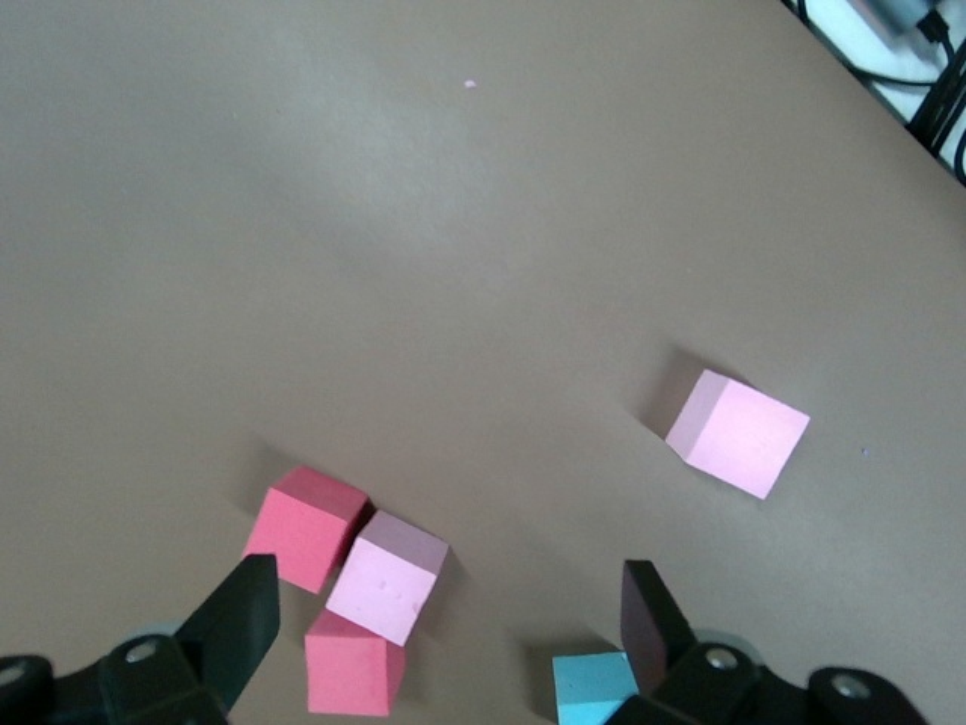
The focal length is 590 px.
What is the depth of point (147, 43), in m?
0.44
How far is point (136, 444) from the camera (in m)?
0.47
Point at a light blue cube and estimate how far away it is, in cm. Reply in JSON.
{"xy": [595, 683], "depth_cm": 43.2}
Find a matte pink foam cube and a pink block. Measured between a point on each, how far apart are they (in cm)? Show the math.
Matte pink foam cube: at (732, 431), depth ~ 38.5 cm
Pink block: at (307, 521), depth ~ 41.0 cm
Difference in the image plane ~ 29.6 cm
Depth difference = 41.0 - 38.5 = 2.5 cm
Total distance = sqrt(difference in the image plane**2 + depth difference**2) = sqrt(29.6**2 + 2.5**2) = 29.7 cm
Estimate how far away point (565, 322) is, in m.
0.45
